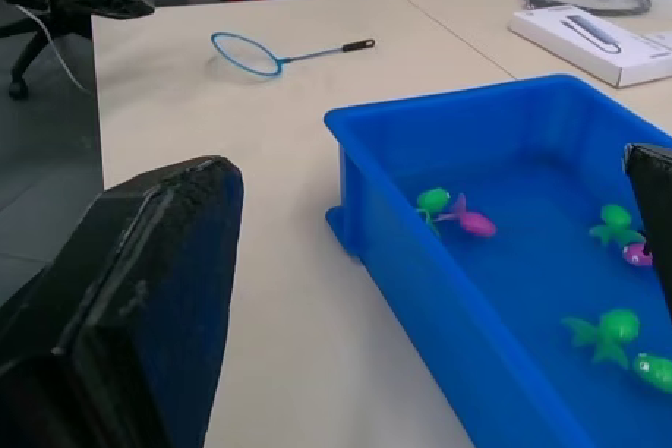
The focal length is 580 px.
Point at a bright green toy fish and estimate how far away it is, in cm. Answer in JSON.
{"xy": [620, 327], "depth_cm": 29.0}
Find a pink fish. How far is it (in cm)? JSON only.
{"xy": [470, 221], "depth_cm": 36.2}
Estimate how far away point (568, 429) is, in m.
0.190
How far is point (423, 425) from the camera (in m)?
0.269
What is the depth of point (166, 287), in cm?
6.4
